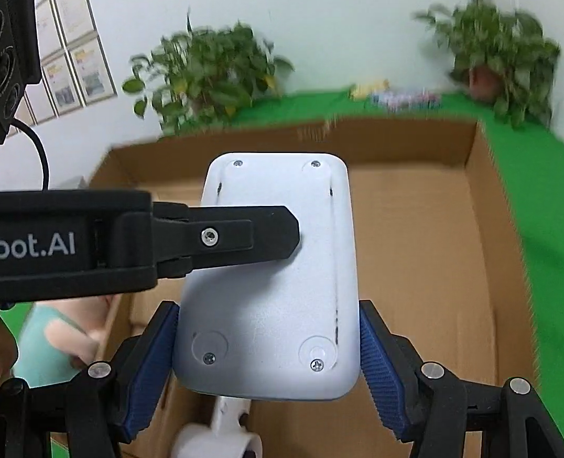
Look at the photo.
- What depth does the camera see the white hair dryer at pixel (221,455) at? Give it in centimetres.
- Seen from the camera, the white hair dryer at pixel (221,455) lies at a depth of 19.0 centimetres.
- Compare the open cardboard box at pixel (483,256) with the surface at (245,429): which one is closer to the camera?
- Between the open cardboard box at pixel (483,256) and the surface at (245,429), the one more in the foreground is the surface at (245,429).
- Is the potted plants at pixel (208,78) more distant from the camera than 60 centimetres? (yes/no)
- yes
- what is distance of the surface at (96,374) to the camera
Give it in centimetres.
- The surface at (96,374) sits 7.3 centimetres from the camera.
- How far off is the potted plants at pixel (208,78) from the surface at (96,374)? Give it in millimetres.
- In the real scene, the surface at (96,374) and the potted plants at pixel (208,78) are separated by 884 millimetres, point to point.
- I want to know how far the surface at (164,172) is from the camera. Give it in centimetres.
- The surface at (164,172) appears at a camera distance of 39.7 centimetres.
